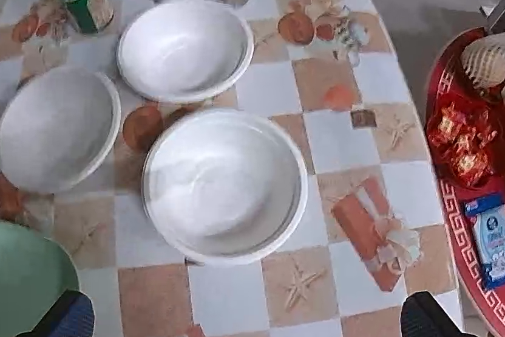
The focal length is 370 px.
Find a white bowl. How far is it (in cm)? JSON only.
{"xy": [224, 177], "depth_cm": 34.1}
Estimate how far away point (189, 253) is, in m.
0.273
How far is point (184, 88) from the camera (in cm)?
36.9
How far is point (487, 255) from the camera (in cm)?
50.5
